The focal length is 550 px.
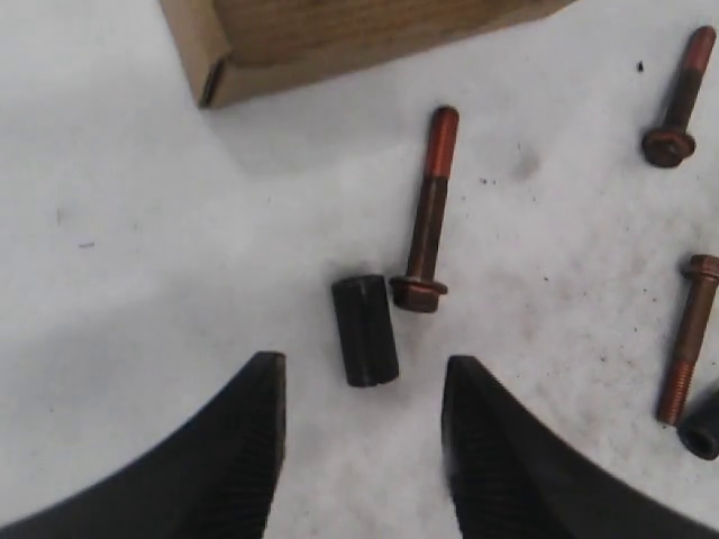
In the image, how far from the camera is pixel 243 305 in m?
0.173

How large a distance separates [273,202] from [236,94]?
3.5 centimetres

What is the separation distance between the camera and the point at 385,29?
0.535 ft

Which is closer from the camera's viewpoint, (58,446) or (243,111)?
(58,446)

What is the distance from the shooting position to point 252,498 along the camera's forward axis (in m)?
0.090

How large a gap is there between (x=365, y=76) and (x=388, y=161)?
0.098 feet

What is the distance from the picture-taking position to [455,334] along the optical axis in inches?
7.85

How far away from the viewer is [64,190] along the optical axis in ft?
0.513

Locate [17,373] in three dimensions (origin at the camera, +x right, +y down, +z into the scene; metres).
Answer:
(-0.092, 0.034, 0.150)

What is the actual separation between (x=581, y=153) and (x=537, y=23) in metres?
0.054

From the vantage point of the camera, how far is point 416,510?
7.50 inches

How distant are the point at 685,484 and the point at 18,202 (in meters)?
0.270

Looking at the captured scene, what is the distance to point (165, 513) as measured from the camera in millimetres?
61

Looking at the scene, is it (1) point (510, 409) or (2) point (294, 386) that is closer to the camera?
(1) point (510, 409)

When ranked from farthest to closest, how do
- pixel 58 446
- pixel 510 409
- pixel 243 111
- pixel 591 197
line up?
pixel 591 197 → pixel 243 111 → pixel 58 446 → pixel 510 409

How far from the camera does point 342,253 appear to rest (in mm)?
185

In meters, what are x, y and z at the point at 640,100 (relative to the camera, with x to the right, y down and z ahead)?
(0.119, -0.062, 0.238)

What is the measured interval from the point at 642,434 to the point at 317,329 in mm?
146

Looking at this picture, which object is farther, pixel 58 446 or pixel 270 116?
pixel 270 116

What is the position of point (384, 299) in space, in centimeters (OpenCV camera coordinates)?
(0.8, 1.7, 17.7)

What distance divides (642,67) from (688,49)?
26 millimetres

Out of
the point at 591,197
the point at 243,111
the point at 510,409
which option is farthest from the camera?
the point at 591,197

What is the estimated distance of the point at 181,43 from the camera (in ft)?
0.519
